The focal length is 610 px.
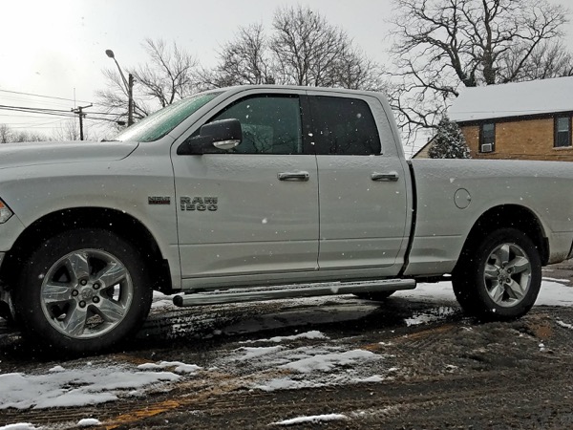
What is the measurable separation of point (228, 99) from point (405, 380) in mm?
2402

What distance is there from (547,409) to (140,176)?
9.10 feet

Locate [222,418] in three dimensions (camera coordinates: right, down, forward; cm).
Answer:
(-31, 98, 294)

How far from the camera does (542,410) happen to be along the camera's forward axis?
3.14 meters

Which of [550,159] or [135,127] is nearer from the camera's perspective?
[135,127]

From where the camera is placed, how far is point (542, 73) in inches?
1987

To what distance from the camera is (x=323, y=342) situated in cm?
454

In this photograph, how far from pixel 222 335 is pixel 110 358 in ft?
3.61

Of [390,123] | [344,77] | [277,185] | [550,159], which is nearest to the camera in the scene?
[277,185]

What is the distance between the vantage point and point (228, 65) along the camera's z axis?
39.8 m

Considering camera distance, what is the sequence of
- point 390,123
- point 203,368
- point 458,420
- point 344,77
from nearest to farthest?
point 458,420, point 203,368, point 390,123, point 344,77

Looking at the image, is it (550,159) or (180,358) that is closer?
(180,358)

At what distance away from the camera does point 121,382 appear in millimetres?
3396

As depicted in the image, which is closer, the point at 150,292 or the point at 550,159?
the point at 150,292

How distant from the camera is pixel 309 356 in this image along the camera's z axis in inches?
161

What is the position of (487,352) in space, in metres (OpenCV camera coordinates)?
(1.41, 0.96, 4.36)

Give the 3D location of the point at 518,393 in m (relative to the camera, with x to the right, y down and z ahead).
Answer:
(1.27, 0.98, 3.42)

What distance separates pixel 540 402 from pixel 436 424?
710 mm

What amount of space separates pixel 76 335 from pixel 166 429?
1.41m

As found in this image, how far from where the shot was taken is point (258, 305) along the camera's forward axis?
21.2ft

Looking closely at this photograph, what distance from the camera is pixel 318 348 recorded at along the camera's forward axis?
171 inches

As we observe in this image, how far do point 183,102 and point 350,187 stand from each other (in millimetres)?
1528

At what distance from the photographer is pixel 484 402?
324 cm
